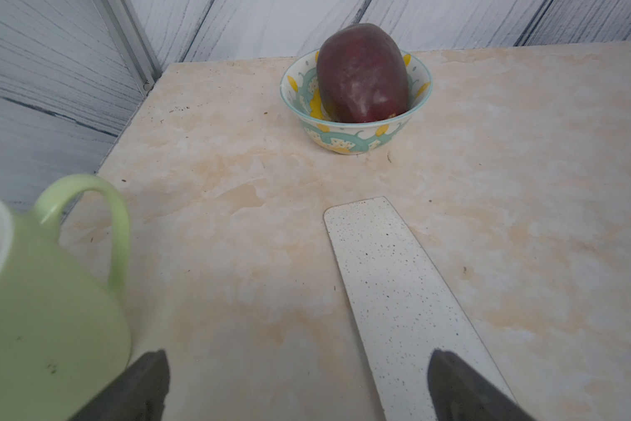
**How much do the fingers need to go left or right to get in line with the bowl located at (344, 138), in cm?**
Right 4.5cm.

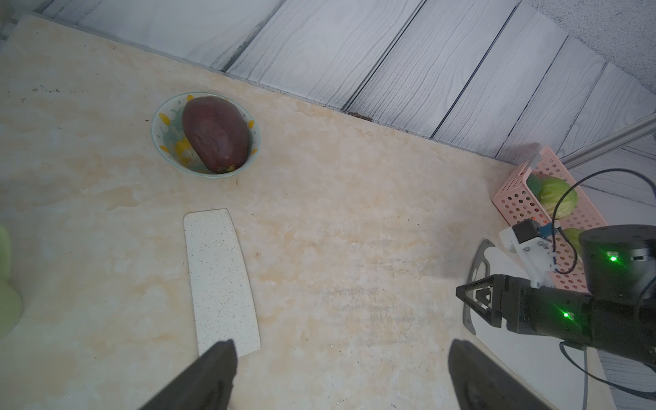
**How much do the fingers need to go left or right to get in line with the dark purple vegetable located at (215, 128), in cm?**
Left 13.9cm.

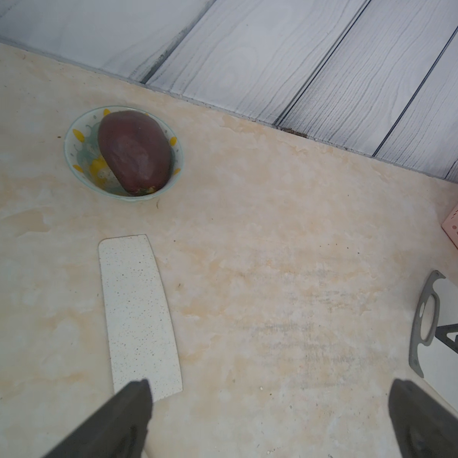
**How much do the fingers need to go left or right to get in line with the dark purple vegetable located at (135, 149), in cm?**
Left 13.3cm.

